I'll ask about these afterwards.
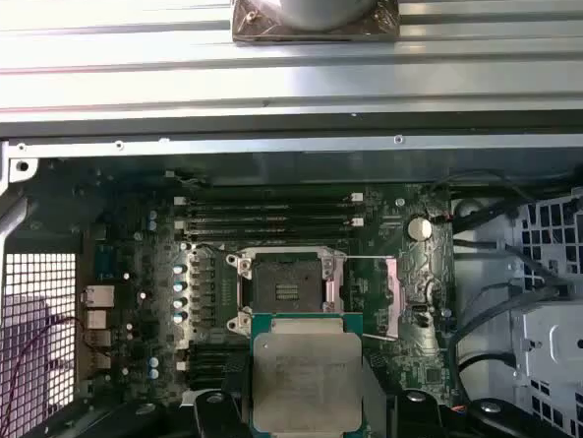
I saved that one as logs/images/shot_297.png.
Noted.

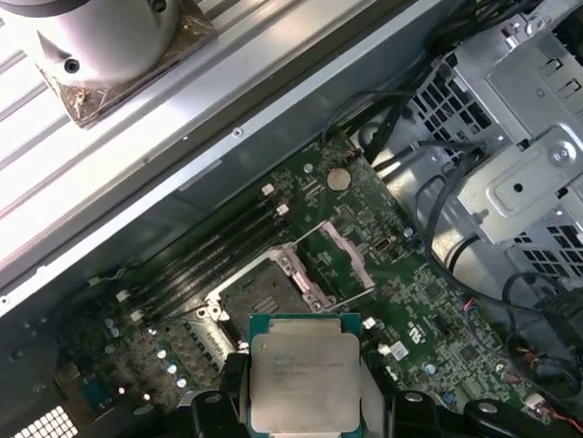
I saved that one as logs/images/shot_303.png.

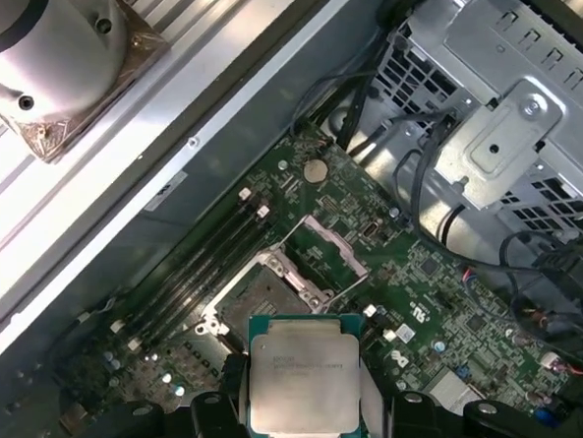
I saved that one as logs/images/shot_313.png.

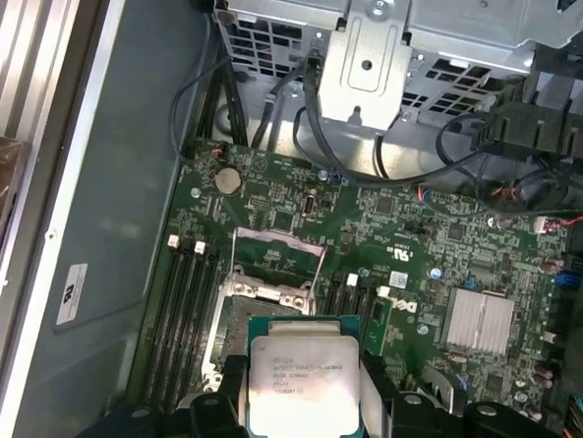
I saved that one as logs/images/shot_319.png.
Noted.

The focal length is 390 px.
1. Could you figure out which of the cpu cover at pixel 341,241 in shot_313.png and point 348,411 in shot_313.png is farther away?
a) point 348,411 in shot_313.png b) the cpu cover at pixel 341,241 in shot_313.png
b) the cpu cover at pixel 341,241 in shot_313.png
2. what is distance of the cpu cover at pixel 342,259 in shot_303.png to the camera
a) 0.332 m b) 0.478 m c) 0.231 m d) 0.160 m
a) 0.332 m
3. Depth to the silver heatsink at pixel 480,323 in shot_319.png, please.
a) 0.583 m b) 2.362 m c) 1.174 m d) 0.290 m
d) 0.290 m
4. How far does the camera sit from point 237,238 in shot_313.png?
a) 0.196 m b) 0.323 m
b) 0.323 m
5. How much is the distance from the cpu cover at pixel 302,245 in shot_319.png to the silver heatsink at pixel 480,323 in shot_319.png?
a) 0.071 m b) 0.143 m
b) 0.143 m
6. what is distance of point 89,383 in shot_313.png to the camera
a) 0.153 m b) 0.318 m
b) 0.318 m
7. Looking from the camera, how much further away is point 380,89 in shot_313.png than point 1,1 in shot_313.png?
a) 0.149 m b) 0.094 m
b) 0.094 m
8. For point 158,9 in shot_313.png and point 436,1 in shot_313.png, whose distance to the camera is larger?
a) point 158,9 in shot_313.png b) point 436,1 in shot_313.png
a) point 158,9 in shot_313.png
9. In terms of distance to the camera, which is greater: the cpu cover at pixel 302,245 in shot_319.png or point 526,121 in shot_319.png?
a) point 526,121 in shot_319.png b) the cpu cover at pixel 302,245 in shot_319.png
b) the cpu cover at pixel 302,245 in shot_319.png
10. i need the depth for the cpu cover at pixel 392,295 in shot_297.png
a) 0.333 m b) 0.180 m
a) 0.333 m
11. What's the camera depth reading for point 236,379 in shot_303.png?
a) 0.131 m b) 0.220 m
a) 0.131 m
